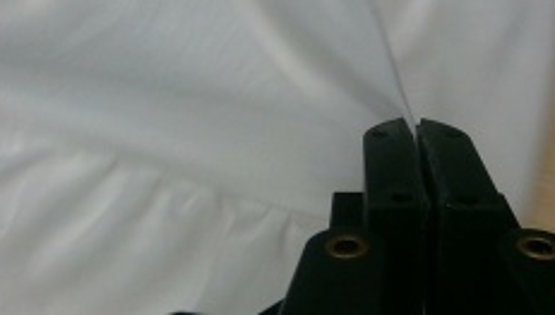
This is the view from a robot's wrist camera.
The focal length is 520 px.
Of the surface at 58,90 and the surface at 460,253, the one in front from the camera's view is the surface at 460,253.
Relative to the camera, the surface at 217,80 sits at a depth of 26 cm.
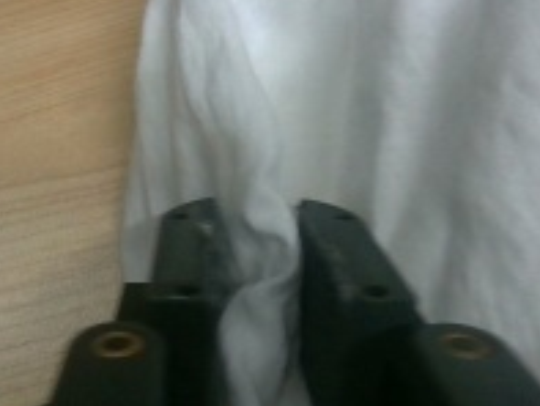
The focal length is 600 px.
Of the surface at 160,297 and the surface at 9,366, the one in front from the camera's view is the surface at 160,297.
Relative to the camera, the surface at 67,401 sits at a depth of 6 cm.
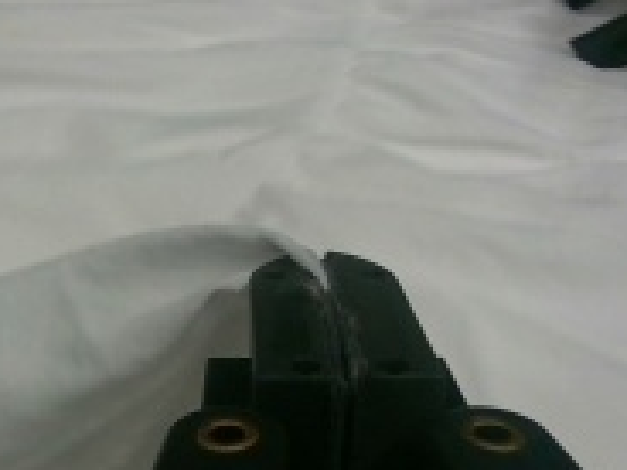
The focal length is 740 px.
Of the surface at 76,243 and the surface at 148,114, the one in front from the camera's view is the surface at 76,243.
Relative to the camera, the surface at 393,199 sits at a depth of 30 cm.
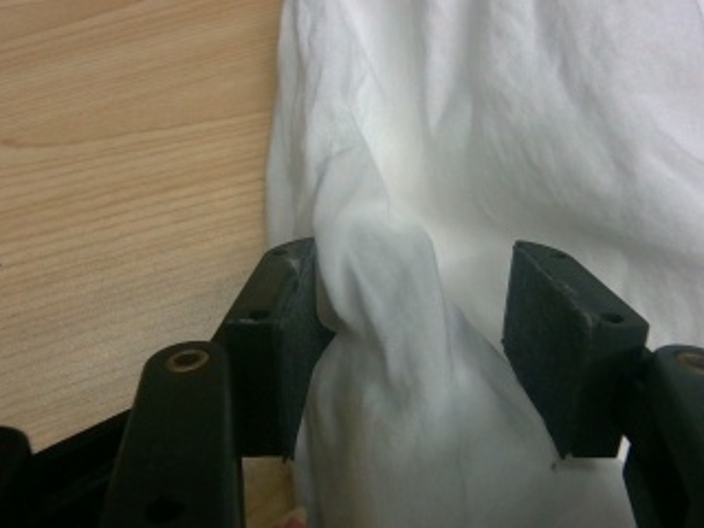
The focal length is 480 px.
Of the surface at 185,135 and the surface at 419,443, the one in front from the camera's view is the surface at 419,443.
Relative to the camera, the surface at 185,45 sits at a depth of 16 cm.
